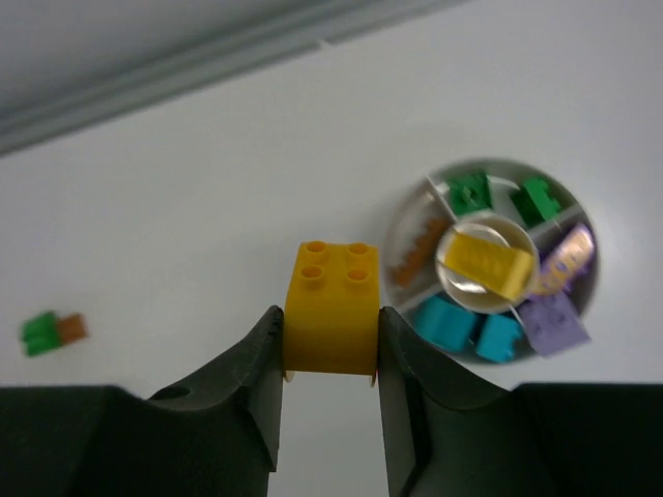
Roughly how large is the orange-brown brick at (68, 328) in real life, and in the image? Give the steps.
Real size ≈ 3.3 cm
Endpoints: (58, 332), (85, 324)
Size in the image = sqrt((85 - 58)^2 + (332 - 324)^2) = 28 px
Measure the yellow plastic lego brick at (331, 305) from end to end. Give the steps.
Real size ≈ 4.9 cm
Endpoints: (328, 372), (335, 244)
Size in the image = sqrt((335 - 328)^2 + (372 - 244)^2) = 128 px
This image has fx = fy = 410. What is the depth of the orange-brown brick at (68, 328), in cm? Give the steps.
Depth = focal length * real size / size in the image = 410 * 3.3 / 28 = 48.3 cm
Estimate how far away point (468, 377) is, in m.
0.081
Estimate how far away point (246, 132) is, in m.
0.428
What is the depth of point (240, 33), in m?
0.448
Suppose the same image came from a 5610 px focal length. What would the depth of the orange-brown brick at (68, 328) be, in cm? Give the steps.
Depth = focal length * real size / size in the image = 5610 * 3.3 / 28 = 661.2 cm
